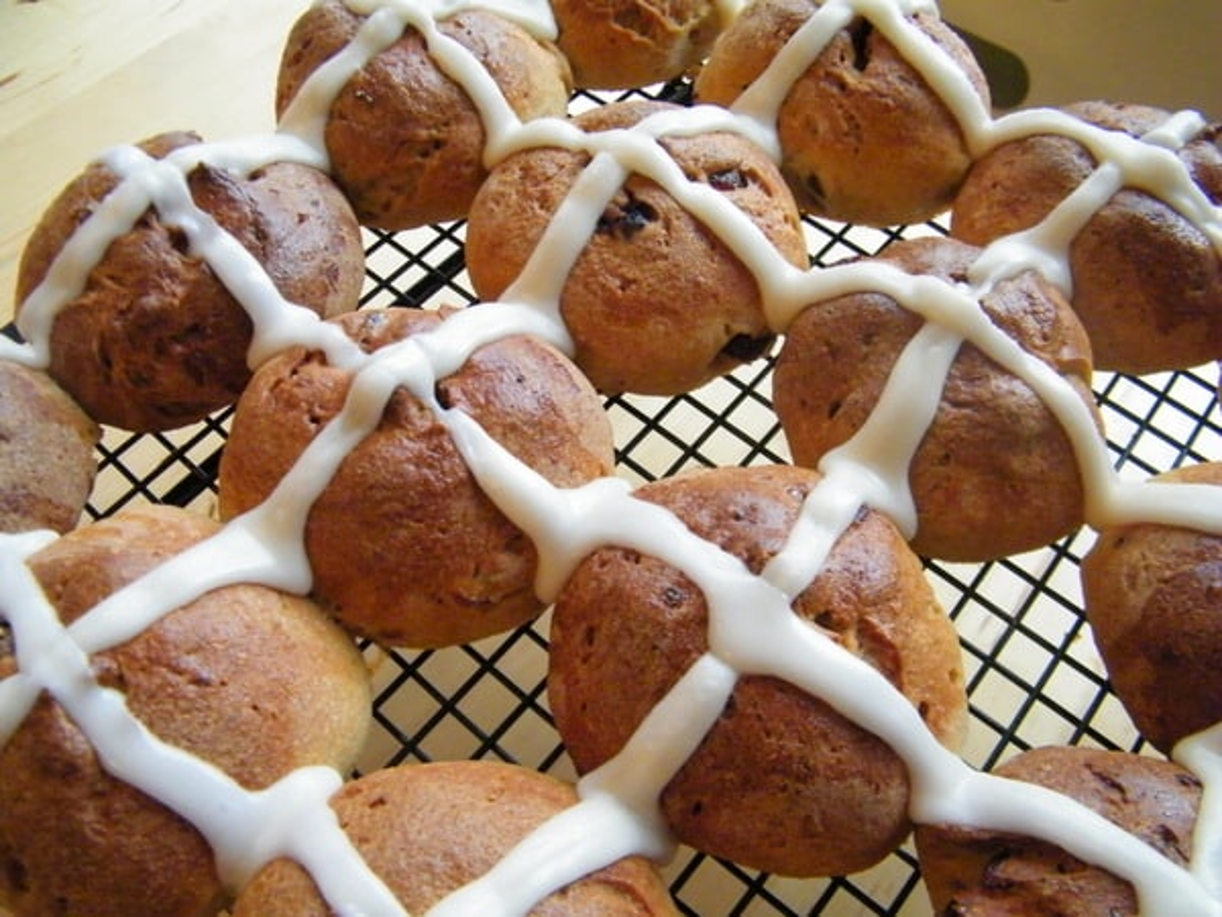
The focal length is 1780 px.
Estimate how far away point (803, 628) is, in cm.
29.9
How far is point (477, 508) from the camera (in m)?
0.321
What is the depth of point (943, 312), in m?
0.334
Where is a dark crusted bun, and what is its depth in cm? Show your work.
Pixel: (764, 724)
Opposite edges: (601, 549), (907, 805)
Span in the image = √((907 - 601)² + (805 - 549)²) = 399 px
True span ≈ 6.8 cm
Depth = focal length · true span / span in the image = 1780 · 6.8 / 399 = 30.3 cm
